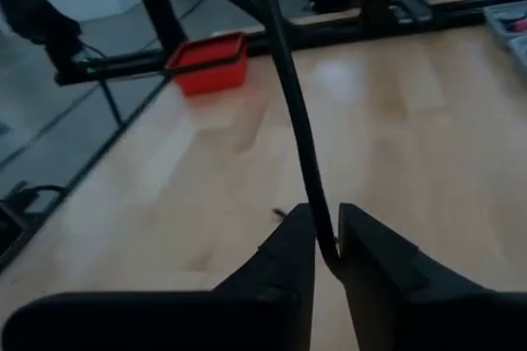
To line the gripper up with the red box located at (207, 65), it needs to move 136 millimeters left.
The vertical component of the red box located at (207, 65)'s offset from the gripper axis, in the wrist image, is 3 millimeters up.
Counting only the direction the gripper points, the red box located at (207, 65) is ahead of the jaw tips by 428 millimeters.
